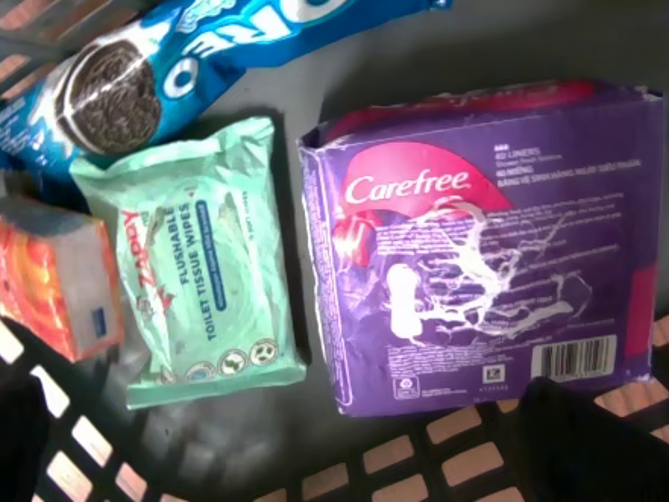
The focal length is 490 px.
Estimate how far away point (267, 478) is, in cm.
27.8
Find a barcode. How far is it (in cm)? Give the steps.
Location: (569, 360)
Edge pixels: (533, 366), (615, 354)
Apparent size = sqrt((615 - 533)^2 + (366 - 354)^2) = 83 px
Physical size: about 3.3 cm
Distance from the camera = focal length * physical size / apparent size = 490 * 3.3 / 83 = 19.5 cm
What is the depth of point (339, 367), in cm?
20.0
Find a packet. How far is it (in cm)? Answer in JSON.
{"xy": [181, 199], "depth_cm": 19.8}
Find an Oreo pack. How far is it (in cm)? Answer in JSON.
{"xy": [266, 8], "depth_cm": 17.0}
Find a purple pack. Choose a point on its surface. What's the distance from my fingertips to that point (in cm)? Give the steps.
Where the fingertips would meet: pixel (273, 404), depth: about 9.5 cm
Purple pack: pixel (484, 190), depth: about 16.5 cm
Ahead = object depth - fingertip depth = 16.5 - 9.5 = 7.0 cm
Right of the fingertips: about 7.0 cm
Down from the fingertips: about -4.7 cm
Distance = sqrt(ahead^2 + right^2 + down^2) = sqrt(7.0^2 + 7.0^2 + (-4.7)^2) = 11.0 cm
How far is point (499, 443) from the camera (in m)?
0.223
